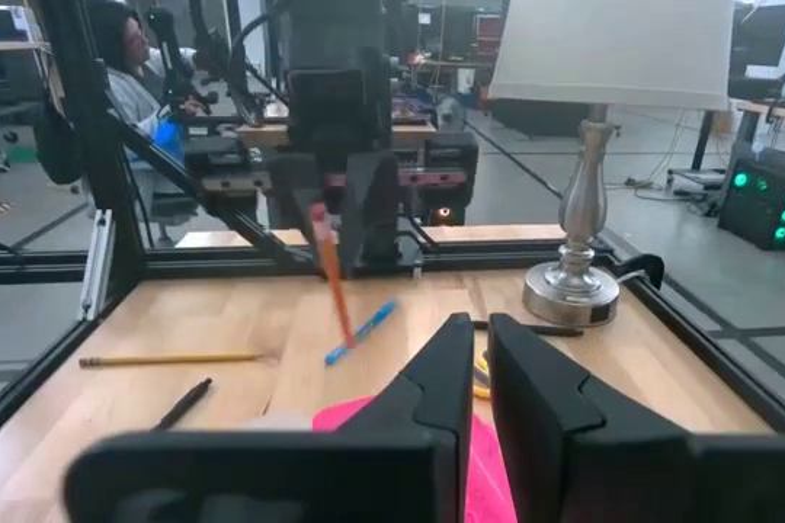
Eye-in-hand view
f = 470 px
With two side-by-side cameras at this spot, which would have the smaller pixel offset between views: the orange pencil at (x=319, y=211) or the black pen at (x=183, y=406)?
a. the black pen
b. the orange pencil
a. the black pen
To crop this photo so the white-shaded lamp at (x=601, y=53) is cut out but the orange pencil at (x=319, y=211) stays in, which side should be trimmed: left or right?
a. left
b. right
b. right
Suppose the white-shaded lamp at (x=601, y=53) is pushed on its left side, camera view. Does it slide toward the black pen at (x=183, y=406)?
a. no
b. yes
a. no
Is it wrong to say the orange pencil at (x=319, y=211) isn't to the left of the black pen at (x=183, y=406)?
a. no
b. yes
a. no
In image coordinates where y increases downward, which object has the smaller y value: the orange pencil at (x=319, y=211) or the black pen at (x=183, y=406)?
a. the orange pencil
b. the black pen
a. the orange pencil
